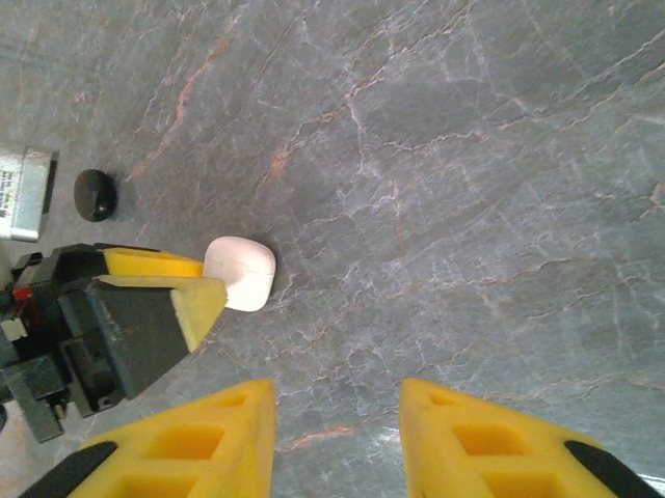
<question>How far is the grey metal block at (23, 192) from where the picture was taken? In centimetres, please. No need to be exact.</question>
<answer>18 cm.</answer>
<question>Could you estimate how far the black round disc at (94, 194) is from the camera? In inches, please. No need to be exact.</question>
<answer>14 in.</answer>
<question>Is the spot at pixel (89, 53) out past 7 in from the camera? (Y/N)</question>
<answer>Y.</answer>
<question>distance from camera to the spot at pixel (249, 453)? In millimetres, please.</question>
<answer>68 mm.</answer>
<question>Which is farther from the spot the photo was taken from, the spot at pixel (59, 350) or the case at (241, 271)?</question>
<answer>The case at (241, 271).</answer>
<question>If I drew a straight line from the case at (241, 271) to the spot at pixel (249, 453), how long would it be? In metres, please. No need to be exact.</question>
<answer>0.19 m.</answer>
